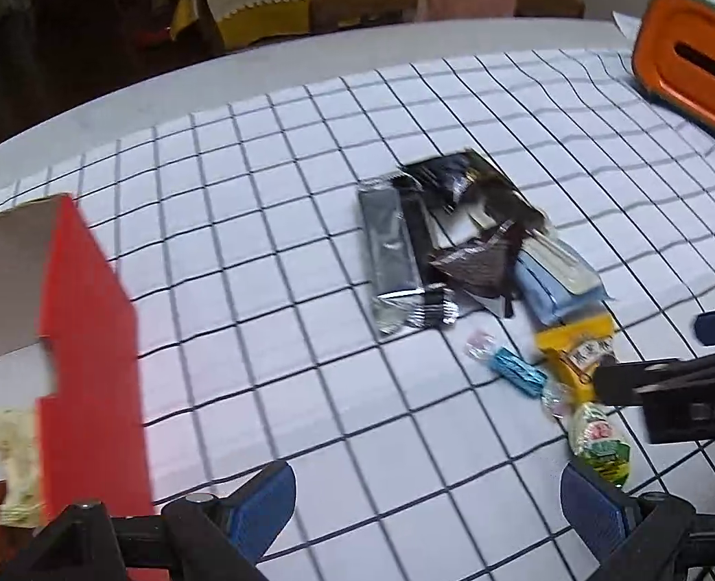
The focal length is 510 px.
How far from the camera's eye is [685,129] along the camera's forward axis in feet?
1.489

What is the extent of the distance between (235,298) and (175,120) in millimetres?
243

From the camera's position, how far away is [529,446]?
10.16 inches

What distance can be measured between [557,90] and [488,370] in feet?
1.155

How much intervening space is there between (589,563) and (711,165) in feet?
1.361

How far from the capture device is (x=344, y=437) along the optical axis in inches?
10.49

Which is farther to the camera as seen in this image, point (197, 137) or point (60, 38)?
point (60, 38)

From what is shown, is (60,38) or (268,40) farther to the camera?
(60,38)

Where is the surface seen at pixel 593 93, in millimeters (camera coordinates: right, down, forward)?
(247, -222, 488)

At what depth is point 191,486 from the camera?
0.822 ft

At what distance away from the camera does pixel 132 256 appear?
14.00 inches

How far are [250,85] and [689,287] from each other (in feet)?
1.472

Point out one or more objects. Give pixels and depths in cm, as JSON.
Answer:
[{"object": "red box", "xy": [92, 328], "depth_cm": 23.4}]

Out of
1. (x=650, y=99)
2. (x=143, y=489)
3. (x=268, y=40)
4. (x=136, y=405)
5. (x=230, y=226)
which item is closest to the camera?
(x=143, y=489)

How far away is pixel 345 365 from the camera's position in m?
0.294

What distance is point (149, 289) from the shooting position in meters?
0.335

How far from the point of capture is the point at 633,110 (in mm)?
472

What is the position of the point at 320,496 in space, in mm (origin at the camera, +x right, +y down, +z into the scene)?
(-21, 103, 246)
